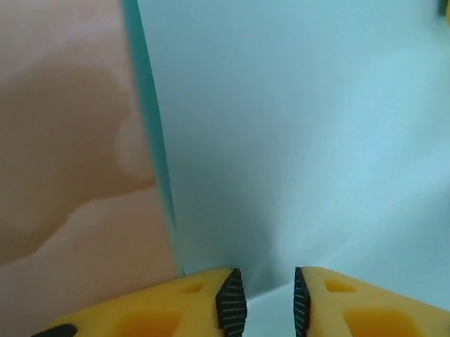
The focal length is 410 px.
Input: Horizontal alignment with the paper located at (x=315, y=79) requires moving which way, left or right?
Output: right
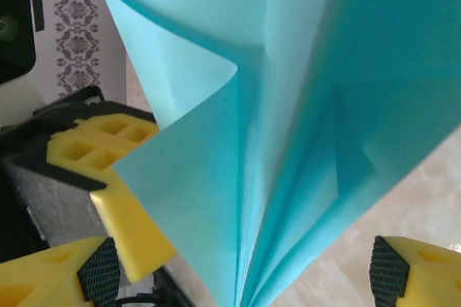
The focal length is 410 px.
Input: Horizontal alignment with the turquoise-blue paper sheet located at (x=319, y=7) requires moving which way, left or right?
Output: right
